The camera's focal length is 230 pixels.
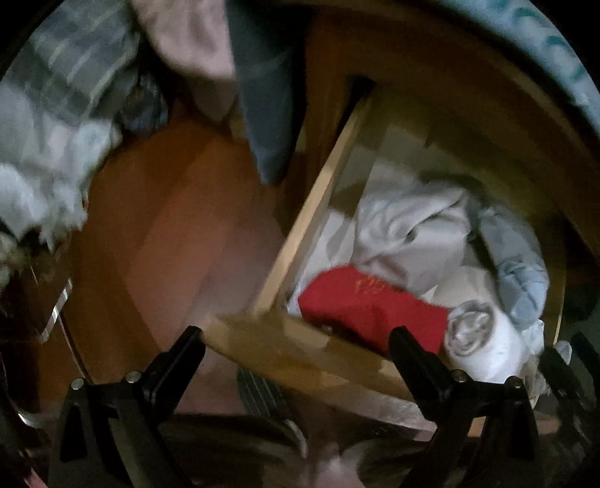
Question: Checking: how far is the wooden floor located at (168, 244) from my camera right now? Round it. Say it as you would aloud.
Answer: fifty-five centimetres

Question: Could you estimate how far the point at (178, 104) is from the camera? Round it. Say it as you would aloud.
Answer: sixty-seven centimetres

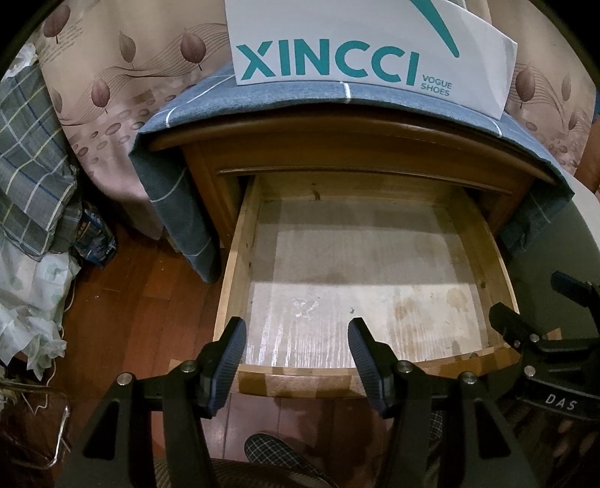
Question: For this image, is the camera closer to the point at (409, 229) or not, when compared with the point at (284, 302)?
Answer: nope

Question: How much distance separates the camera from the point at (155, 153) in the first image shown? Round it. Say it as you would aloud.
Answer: sixty-two centimetres

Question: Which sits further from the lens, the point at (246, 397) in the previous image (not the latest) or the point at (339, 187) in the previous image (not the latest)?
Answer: the point at (246, 397) in the previous image (not the latest)

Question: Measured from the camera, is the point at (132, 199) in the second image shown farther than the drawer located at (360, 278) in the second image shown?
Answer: yep

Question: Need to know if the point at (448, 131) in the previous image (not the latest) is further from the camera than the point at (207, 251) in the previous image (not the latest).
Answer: nope

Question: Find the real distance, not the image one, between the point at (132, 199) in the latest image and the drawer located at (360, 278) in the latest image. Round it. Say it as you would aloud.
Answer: sixty centimetres

